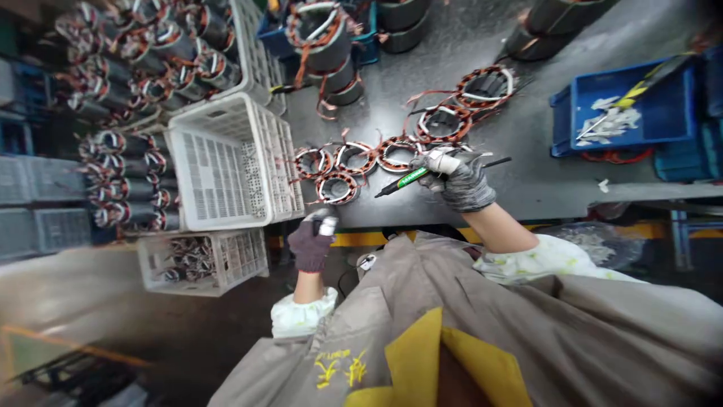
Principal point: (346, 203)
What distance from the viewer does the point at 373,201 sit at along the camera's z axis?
1.766 ft

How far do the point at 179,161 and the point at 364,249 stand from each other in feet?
3.816

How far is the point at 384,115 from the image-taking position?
0.523 meters

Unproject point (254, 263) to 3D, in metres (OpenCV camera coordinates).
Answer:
(-0.549, 0.477, 1.072)

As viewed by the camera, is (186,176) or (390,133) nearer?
(390,133)

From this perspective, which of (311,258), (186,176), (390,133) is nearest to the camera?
(311,258)

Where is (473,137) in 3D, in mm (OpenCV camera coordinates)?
(327, -226, 462)

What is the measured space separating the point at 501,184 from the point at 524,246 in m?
0.299

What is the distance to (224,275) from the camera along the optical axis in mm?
900

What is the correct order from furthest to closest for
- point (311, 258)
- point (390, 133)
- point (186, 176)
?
point (186, 176) > point (390, 133) > point (311, 258)

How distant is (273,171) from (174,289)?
1071mm

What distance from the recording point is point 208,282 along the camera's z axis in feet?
3.417

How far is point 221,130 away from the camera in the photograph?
2.794 ft

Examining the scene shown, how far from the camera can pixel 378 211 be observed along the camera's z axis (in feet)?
1.774

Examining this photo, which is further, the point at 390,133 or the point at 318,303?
the point at 390,133

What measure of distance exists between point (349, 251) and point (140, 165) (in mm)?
1216

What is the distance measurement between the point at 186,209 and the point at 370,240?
1.012 m

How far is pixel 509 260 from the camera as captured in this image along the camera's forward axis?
254 mm

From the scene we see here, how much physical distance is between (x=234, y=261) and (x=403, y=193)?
3.280ft

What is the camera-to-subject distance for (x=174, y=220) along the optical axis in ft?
2.476

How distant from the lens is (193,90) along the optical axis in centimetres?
63.2

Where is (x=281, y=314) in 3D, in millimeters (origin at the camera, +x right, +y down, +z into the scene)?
(-116, 262, 320)
